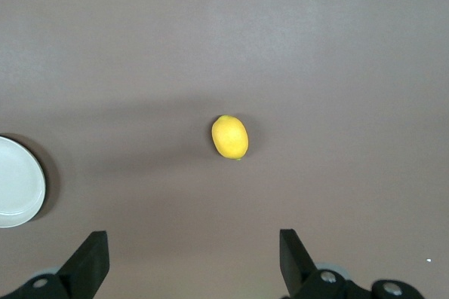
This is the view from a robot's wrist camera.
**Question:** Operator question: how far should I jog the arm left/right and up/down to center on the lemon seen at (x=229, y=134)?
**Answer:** right 4.3 centimetres, up 0.6 centimetres

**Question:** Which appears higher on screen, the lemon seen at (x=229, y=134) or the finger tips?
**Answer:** the lemon seen at (x=229, y=134)

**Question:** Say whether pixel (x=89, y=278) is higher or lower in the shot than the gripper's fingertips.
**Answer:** lower

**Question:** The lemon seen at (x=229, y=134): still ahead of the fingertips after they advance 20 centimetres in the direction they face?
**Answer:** yes

